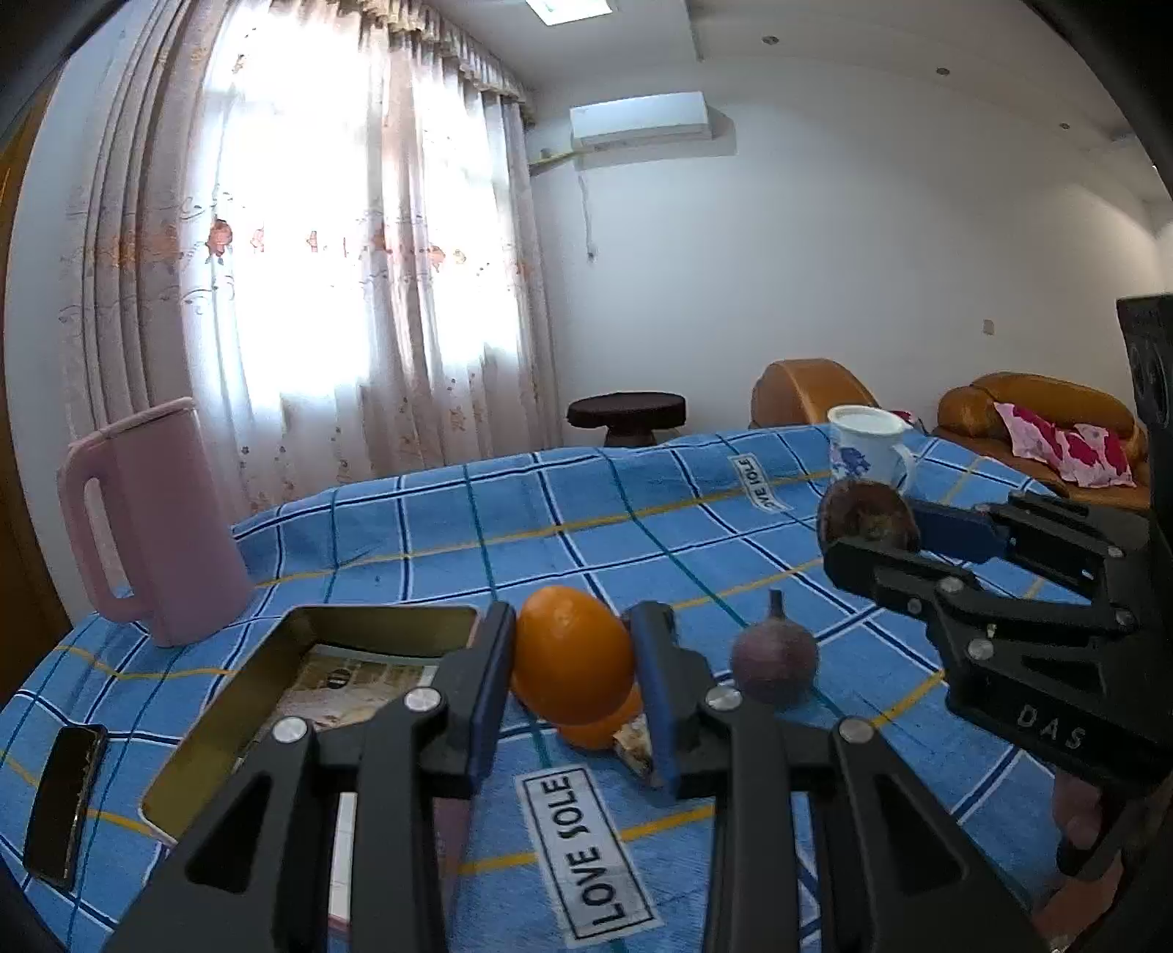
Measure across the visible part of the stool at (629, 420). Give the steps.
Actual span ≈ 60.0 cm
Opposite edges: (567, 420), (686, 420)
Span in the image = 686 - 567 = 119 px
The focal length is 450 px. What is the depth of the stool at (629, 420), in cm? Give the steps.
Depth = focal length * actual span / span in the image = 450 * 60.0 / 119 = 226.9 cm
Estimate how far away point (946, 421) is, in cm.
196.4
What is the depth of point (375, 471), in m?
1.39
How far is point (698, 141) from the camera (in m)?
1.92
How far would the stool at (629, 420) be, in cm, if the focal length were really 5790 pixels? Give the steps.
Depth = focal length * actual span / span in the image = 5790 * 60.0 / 119 = 2919.3 cm
